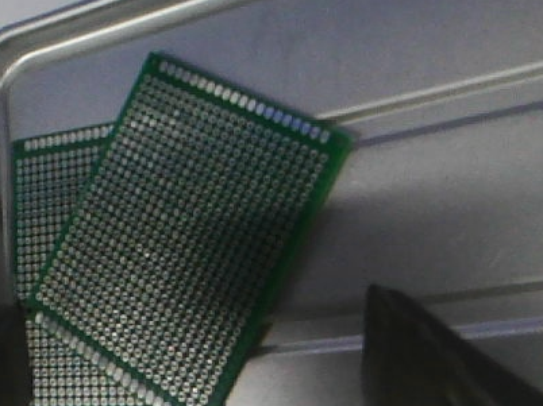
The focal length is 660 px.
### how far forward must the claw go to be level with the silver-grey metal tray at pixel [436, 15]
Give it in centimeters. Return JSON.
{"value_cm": 6.4}

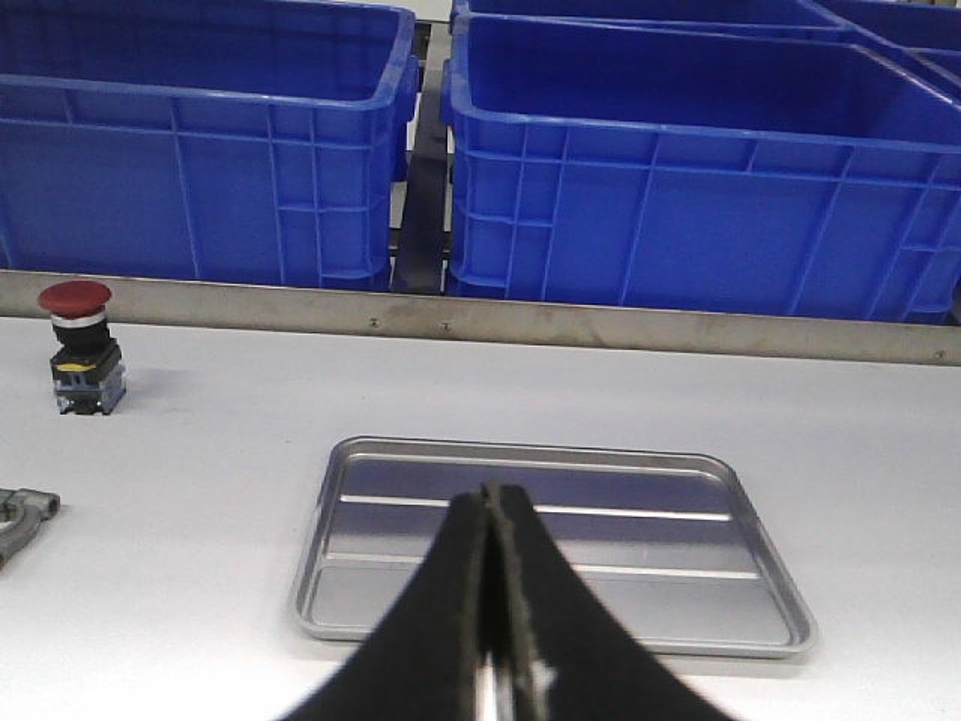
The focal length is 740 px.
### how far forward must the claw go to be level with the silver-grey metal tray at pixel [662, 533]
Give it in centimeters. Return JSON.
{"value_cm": 24.1}

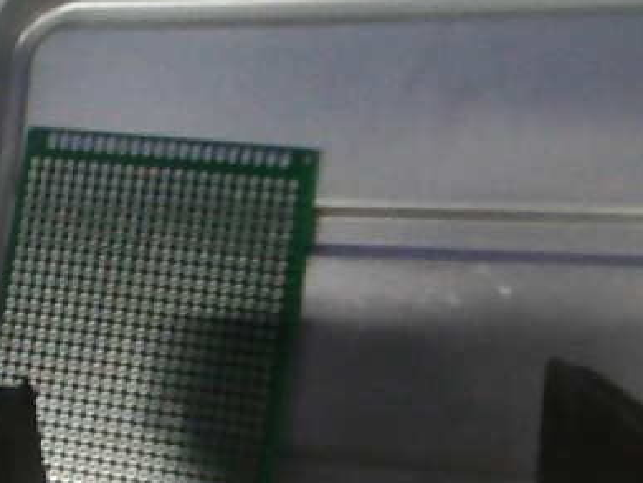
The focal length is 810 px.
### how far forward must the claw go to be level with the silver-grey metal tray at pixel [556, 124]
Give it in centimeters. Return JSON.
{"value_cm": 4.8}

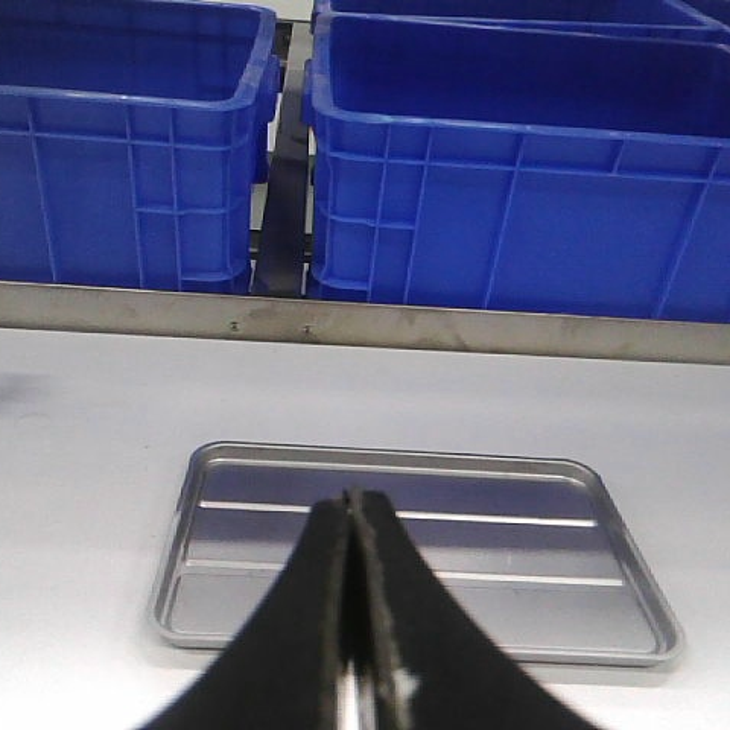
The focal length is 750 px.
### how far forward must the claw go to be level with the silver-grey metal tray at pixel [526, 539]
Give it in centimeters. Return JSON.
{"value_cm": 24.2}

